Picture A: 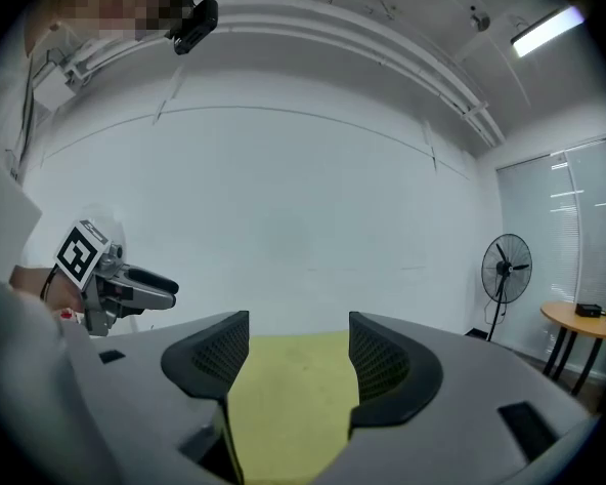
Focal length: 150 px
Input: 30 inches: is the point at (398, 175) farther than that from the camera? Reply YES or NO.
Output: YES
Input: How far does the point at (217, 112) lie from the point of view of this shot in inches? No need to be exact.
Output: Its depth is about 30 inches.
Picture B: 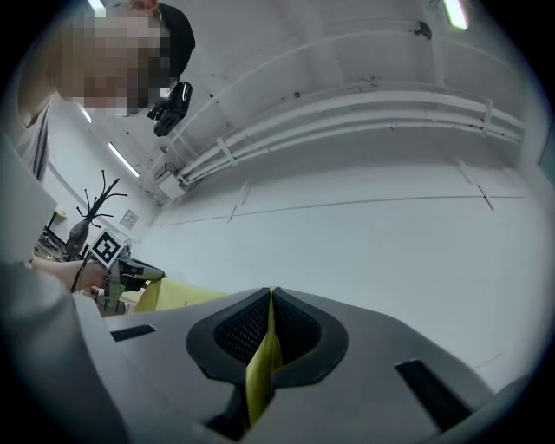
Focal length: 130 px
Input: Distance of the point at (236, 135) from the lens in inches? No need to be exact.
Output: About 47 inches from the camera.
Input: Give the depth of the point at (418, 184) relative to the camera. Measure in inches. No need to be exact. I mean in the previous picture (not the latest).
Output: The depth is 43 inches.
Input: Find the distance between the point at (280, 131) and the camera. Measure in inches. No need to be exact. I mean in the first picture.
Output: Looks like 34 inches.
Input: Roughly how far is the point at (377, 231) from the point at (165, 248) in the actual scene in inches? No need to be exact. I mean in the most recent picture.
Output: Somewhere around 106 inches.
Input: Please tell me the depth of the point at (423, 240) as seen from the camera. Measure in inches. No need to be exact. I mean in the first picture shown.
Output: Its depth is about 43 inches.
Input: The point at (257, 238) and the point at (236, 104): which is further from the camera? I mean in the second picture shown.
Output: The point at (236, 104) is more distant.
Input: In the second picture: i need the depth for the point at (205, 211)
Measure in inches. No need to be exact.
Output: 70 inches from the camera.
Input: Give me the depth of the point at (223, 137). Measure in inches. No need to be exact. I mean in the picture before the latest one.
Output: I'd say 31 inches.
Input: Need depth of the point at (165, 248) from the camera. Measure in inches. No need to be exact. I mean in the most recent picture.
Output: I'd estimate 69 inches.
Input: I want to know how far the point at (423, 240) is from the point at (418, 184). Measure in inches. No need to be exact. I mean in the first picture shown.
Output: Best guess: 19 inches.
